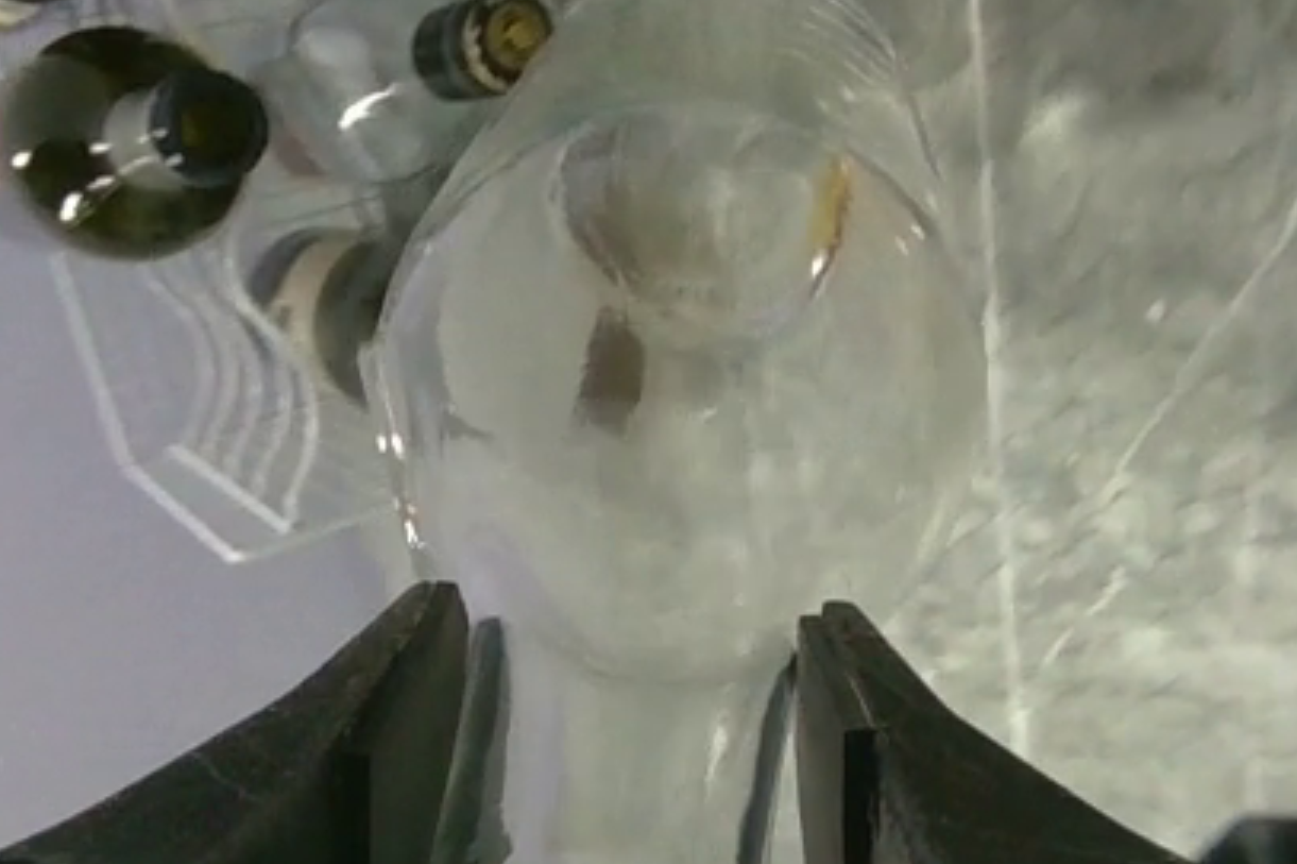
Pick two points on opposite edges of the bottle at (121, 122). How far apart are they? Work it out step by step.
True span: about 7.0 cm
Opposite edges: (91, 249), (144, 32)
Span in pixels = sqrt((144 - 91)^2 + (249 - 32)^2) = 223 px
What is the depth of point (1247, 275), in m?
0.268
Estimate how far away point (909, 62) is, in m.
0.329
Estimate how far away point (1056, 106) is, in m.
0.296
